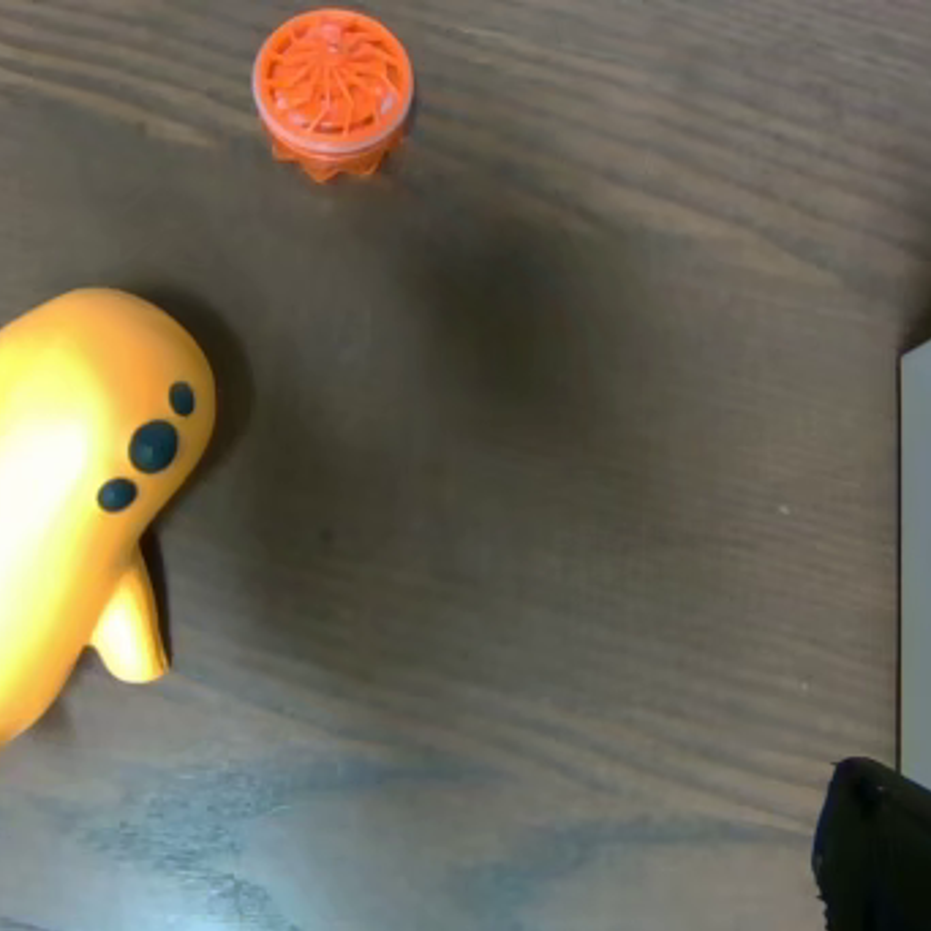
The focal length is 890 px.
Sideways distance, fingertips to the small round orange ridged cap? (Unit: mm)
18 mm to the left
Looking at this wrist-camera photo, should the end effector go up or down to be pointed right at the small round orange ridged cap?
Up
depth of the small round orange ridged cap
(Unit: mm)
About 283 mm
